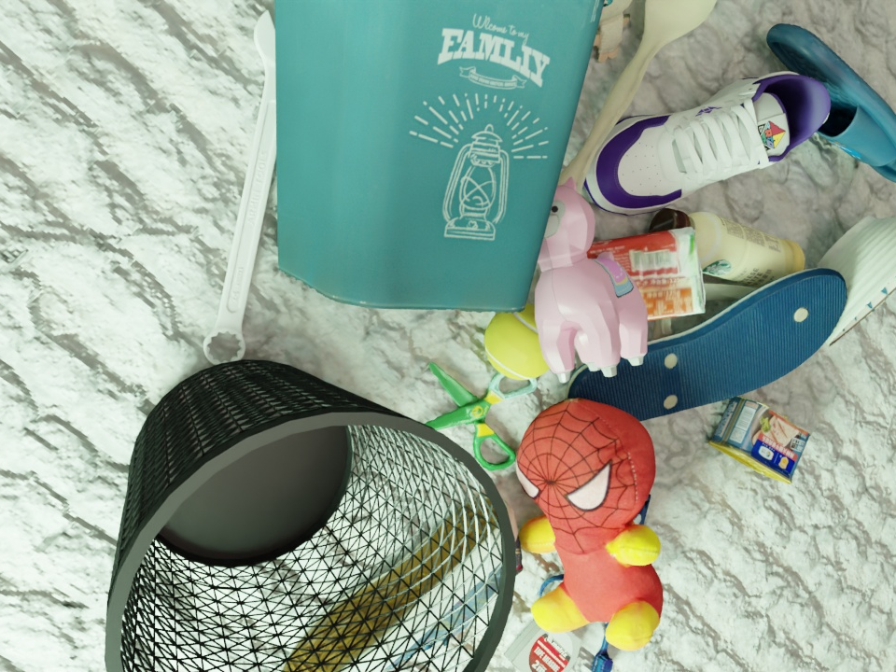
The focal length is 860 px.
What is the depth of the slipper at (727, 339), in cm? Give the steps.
Edge pixels: (571, 398), (842, 275)
Real size parallel to the image plane ≈ 28.5 cm
Apparent size = √((842 − 571)² + (398 − 275)²) = 298 px
Depth = focal length × real size / apparent size = 860 × 28.5 / 298 = 82.2 cm
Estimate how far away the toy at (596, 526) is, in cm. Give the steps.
Edge pixels: (599, 401), (613, 647)
Real size parallel to the image plane ≈ 21.5 cm
Apparent size = √((613 − 599)² + (647 − 401)²) = 246 px
Depth = focal length × real size / apparent size = 860 × 21.5 / 246 = 75.2 cm
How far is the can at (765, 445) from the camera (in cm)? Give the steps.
Edge pixels: (721, 415), (800, 457)
Real size parallel to the image plane ≈ 9.3 cm
Apparent size = √((800 − 721)² + (457 − 415)²) = 89 px
Depth = focal length × real size / apparent size = 860 × 9.3 / 89 = 89.9 cm
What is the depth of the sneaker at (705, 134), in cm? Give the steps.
Edge pixels: (583, 184), (830, 102)
Real size parallel to the image plane ≈ 23.3 cm
Apparent size = √((830 − 583)² + (184 − 102)²) = 260 px
Depth = focal length × real size / apparent size = 860 × 23.3 / 260 = 77.1 cm
